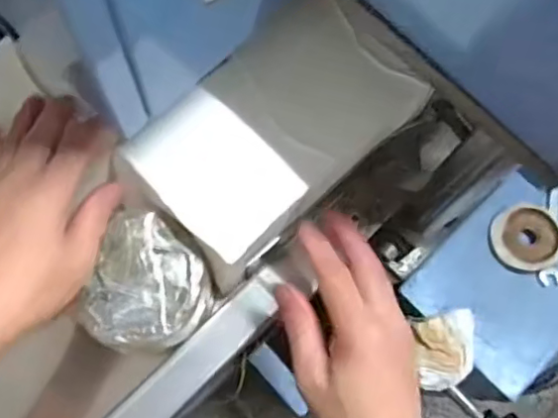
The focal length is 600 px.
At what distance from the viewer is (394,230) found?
53.3 cm

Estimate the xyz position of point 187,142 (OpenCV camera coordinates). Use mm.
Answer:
(-64, -47, 417)

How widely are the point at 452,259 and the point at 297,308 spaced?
13.54 inches

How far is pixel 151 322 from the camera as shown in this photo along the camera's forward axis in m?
0.395

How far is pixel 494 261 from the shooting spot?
2.214 feet

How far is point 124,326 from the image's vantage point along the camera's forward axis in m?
0.392

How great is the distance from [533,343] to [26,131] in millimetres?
552

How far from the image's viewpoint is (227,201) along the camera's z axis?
405mm

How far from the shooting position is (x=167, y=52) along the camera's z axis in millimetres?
303

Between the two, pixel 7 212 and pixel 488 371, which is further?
pixel 488 371

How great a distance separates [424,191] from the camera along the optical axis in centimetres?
51.8

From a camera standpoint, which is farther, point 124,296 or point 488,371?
point 488,371

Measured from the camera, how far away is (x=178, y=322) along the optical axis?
399 millimetres

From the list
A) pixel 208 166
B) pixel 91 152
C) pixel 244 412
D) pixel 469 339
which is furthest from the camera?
pixel 244 412

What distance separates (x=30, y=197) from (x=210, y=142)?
13.3 cm

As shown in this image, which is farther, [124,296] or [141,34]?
[124,296]

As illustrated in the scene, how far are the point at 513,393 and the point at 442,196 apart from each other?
0.868 ft

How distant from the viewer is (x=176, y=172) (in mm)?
407

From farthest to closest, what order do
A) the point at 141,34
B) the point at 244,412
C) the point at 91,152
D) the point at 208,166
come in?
the point at 244,412 > the point at 208,166 > the point at 91,152 > the point at 141,34

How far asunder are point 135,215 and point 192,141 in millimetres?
66

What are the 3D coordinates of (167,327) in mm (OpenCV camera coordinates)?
(-75, 79, 395)

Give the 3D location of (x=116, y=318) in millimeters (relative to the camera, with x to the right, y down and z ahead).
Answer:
(-109, 73, 394)

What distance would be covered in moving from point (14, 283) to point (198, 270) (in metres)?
0.124
